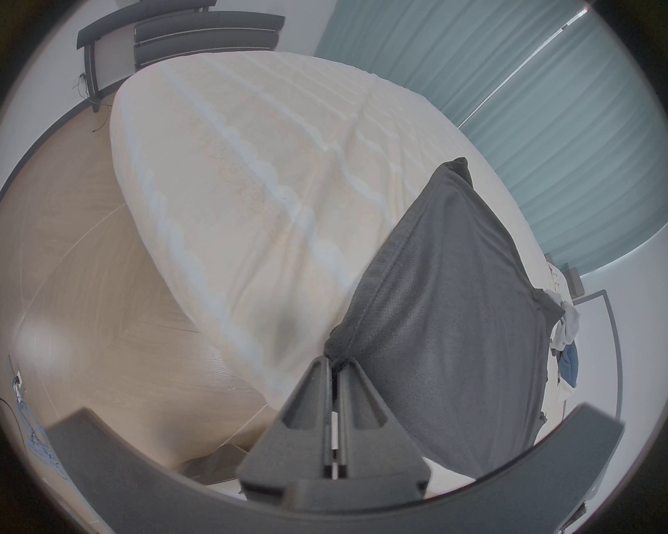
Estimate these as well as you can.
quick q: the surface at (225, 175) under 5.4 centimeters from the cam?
No
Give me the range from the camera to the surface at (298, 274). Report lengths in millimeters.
Approx. 102 millimeters
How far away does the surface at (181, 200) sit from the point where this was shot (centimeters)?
Approx. 8.9 centimeters
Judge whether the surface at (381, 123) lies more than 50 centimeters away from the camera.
No
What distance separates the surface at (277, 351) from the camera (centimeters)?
Approx. 8.9 centimeters
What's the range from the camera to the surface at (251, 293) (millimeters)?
Approx. 91 millimeters
